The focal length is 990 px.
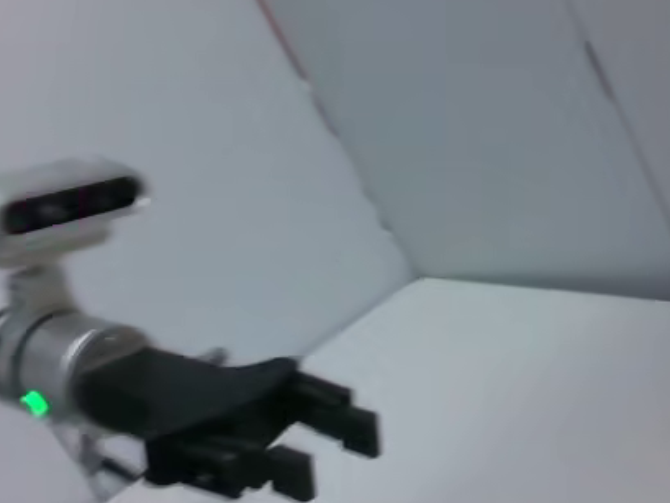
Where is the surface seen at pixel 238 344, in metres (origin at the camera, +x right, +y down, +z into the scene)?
(-0.100, 0.096, 1.027)

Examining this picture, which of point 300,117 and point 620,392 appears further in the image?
point 300,117

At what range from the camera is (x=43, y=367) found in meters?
0.513

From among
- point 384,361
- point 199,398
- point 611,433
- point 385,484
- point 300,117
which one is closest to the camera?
point 199,398

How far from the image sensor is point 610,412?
2.186 ft

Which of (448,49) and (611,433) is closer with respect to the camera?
(611,433)

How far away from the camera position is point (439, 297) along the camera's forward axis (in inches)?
39.84

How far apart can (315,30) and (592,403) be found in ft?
1.546

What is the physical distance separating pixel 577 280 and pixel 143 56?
0.463m

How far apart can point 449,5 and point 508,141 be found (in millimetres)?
126

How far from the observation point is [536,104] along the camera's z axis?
0.781 metres

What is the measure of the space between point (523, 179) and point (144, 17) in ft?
1.311

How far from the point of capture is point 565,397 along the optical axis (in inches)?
28.04

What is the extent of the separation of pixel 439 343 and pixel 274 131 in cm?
29.1

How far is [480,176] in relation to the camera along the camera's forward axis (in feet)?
2.942

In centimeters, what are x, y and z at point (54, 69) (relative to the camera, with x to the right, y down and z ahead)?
(-25.9, -16.9, 92.5)

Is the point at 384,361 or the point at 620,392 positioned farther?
the point at 384,361

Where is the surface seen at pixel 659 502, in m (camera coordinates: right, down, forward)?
(0.182, 0.140, 0.561)

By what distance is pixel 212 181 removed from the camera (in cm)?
100.6

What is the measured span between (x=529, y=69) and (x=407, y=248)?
358mm

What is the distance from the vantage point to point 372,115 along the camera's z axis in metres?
0.978

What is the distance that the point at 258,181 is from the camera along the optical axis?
40.52 inches

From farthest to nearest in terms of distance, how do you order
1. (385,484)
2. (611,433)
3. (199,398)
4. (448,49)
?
(448,49)
(385,484)
(611,433)
(199,398)
